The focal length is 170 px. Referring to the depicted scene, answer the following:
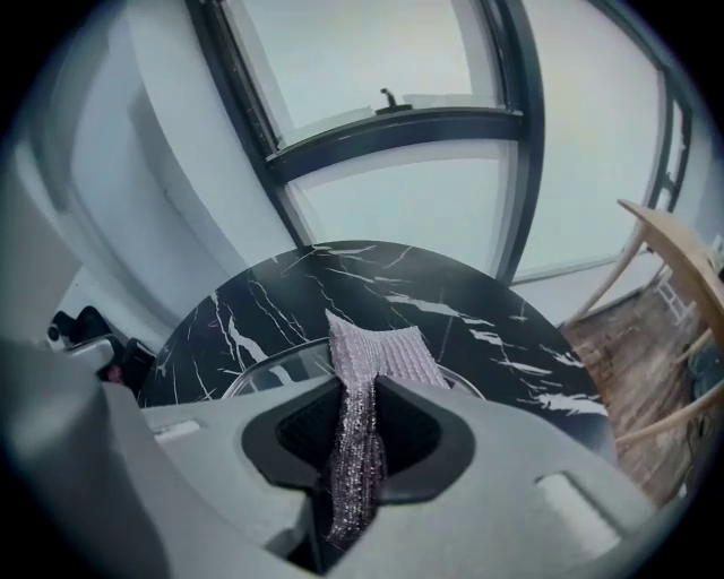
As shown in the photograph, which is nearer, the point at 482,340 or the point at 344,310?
the point at 482,340

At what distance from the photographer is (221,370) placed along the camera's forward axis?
0.19 m

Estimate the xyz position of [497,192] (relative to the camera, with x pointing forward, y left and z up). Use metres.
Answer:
(0.540, -0.542, 0.397)

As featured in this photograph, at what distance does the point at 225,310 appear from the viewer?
0.934 ft

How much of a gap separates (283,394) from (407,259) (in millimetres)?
217

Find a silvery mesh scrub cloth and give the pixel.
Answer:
[378,354]

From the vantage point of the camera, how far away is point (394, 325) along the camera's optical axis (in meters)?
0.17

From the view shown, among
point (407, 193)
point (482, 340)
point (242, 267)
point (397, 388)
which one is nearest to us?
point (397, 388)

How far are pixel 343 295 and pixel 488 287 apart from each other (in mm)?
177

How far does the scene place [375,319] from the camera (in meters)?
0.18

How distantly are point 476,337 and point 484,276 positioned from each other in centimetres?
8.5

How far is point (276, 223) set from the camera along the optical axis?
52.2 centimetres

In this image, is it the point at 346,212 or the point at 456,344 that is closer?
the point at 456,344

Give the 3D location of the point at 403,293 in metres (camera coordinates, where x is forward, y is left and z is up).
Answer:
(0.199, -0.045, -0.005)

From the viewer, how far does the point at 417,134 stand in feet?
1.29

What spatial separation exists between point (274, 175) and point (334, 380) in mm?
630

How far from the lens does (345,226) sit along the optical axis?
68.5cm

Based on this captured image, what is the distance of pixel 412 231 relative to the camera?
0.70m
